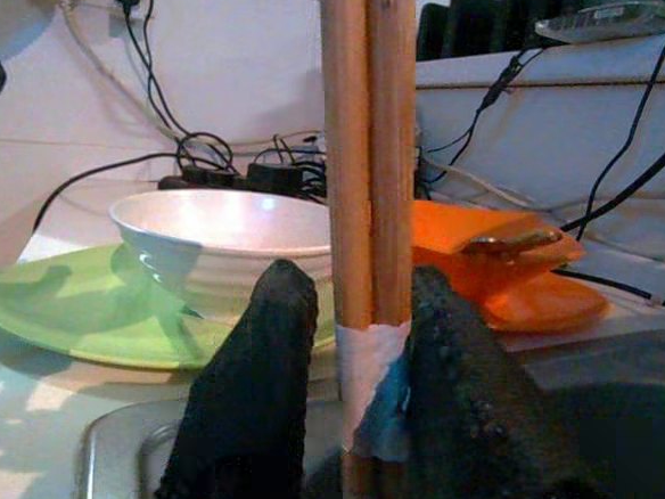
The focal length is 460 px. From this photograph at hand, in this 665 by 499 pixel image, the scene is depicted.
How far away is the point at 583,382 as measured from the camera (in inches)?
11.16

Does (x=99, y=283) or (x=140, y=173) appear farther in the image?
(x=140, y=173)

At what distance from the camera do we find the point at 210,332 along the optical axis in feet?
0.866

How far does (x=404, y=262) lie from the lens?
0.077 metres

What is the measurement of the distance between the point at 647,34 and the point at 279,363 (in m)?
0.497

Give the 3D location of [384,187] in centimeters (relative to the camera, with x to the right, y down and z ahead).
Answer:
(0.8, -1.0, 7.5)

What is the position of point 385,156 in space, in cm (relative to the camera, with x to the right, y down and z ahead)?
(0.8, -1.5, 7.4)

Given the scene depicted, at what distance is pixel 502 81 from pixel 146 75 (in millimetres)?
523

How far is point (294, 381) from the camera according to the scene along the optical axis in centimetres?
7.0

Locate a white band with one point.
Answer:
(374,375)

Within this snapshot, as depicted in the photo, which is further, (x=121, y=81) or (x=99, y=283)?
(x=121, y=81)

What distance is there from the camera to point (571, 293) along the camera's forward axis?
0.357 metres

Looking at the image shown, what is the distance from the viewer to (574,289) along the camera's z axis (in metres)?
0.365

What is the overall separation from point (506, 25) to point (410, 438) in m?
0.715

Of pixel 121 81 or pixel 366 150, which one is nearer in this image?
pixel 366 150

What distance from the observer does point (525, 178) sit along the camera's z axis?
21.86 inches

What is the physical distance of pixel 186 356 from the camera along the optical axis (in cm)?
23.7

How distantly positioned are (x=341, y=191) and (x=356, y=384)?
0.034 m
